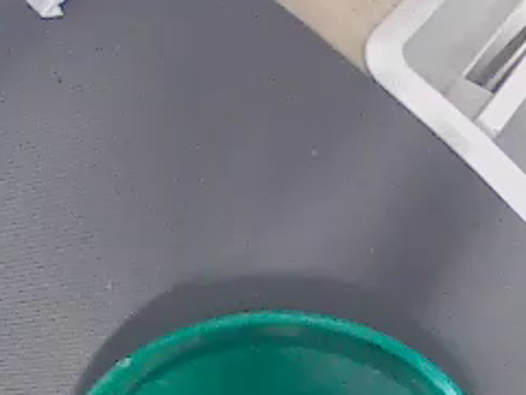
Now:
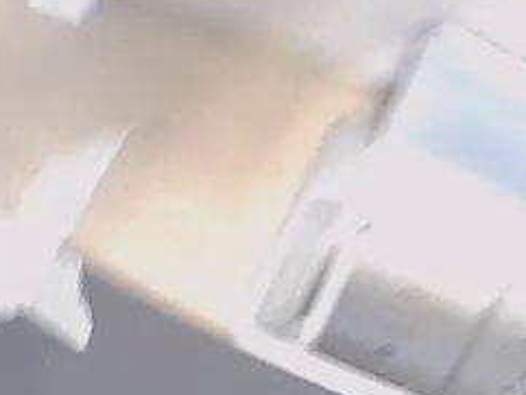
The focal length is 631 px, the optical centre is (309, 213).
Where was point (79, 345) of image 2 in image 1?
[46, 5]
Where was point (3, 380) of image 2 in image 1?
out of view
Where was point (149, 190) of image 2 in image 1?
out of view
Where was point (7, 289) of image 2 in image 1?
out of view
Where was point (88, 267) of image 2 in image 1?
out of view
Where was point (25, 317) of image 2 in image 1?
out of view
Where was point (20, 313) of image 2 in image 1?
out of view
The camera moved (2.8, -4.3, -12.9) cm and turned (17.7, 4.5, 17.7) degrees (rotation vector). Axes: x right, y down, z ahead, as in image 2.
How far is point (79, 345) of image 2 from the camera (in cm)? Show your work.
Same point in image 1: (46, 5)
Lens distortion: too large to triangulate
Estimated depth ~ 23.8 cm
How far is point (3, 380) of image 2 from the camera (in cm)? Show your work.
Same point in image 1: out of view, so can't triangulate
Estimated depth ~ 22.6 cm
